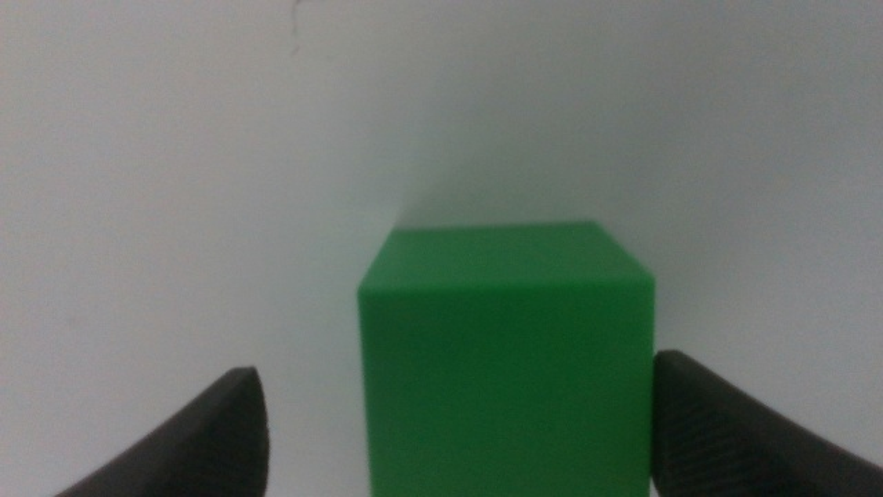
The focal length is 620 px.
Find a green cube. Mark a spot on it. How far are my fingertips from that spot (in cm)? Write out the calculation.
Where the fingertips would meet: pixel (462, 411), depth ≈ 11.9 cm
Green cube: pixel (507, 308), depth ≈ 10.9 cm
Ahead = object depth − fingertip depth = 10.9 − 11.9 = -1.0 cm
Right of the fingertips ≈ 0.7 cm
Down from the fingertips ≈ -2.1 cm
Distance = √(ahead² + right² + down²) = √((-1.0)² + 0.7² + (-2.1)²) = 2.4 cm
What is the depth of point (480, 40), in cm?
15.3
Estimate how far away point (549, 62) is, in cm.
15.4
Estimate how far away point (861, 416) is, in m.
0.167
